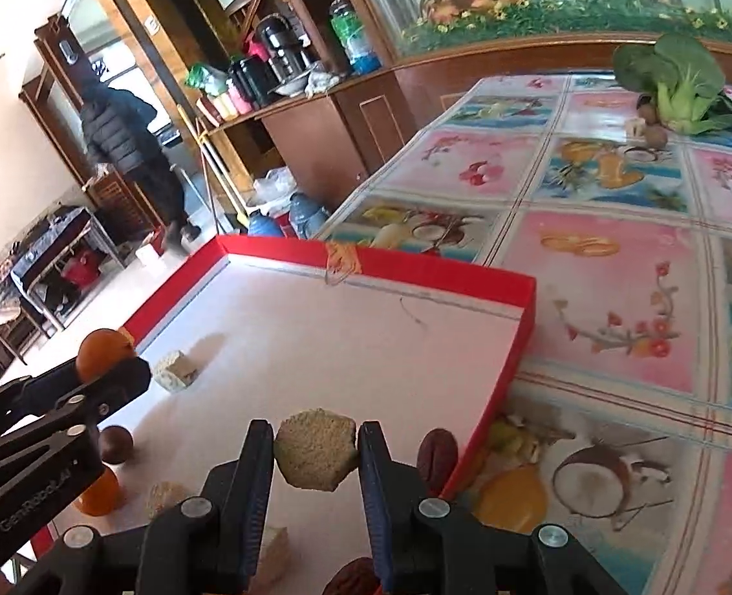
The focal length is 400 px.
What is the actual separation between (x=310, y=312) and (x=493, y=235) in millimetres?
134

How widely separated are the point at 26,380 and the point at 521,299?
24.9 cm

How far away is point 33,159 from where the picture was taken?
3.257 m

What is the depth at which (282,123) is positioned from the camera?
1495mm

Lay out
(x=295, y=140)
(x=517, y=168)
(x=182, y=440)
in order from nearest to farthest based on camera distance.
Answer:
(x=182, y=440) < (x=517, y=168) < (x=295, y=140)

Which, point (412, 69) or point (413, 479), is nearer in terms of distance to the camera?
point (413, 479)

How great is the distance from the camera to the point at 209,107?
1.689 m

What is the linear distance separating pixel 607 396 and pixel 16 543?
8.72 inches

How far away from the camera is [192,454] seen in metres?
0.185

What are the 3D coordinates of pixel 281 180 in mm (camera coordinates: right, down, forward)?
(-392, -568, 1826)

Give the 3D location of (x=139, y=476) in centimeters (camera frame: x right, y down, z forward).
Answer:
(-12.6, 10.0, 18.1)

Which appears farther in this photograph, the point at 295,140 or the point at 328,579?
the point at 295,140

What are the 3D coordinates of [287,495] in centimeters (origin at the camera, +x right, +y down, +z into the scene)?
(-3.3, 8.6, 15.6)

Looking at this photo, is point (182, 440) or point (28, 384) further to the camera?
point (182, 440)

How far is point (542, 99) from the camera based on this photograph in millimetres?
435

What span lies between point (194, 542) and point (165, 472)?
0.149 metres

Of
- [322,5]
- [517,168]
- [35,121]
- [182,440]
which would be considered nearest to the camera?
[182,440]

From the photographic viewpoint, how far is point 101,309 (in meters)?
2.639

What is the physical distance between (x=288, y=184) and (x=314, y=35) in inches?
28.45

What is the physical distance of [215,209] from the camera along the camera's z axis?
89.91 inches

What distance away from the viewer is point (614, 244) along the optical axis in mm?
212

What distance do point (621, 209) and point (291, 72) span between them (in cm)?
166.0

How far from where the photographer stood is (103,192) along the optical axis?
344.1 cm
